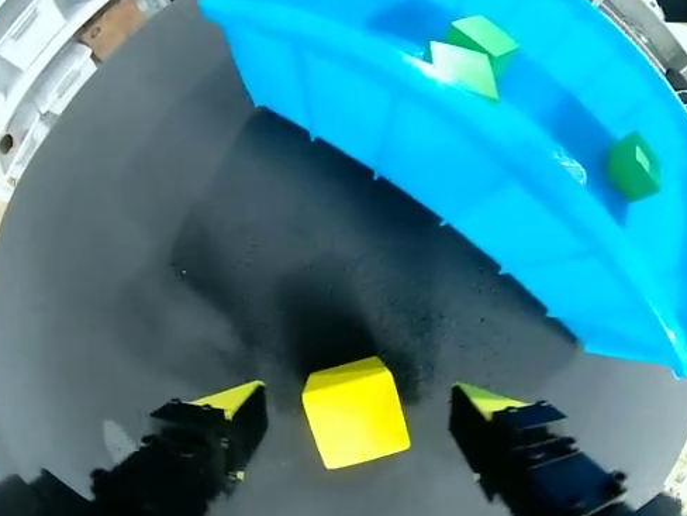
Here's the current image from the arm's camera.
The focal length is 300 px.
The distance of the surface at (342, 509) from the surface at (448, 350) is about 9.4 centimetres.
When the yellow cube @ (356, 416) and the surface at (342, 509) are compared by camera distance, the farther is the surface at (342, 509).
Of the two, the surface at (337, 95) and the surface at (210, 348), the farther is the surface at (210, 348).
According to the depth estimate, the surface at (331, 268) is 12.4 centimetres from the camera.
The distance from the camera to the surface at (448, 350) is 11.8 centimetres.
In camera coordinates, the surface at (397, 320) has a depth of 12.0 centimetres.
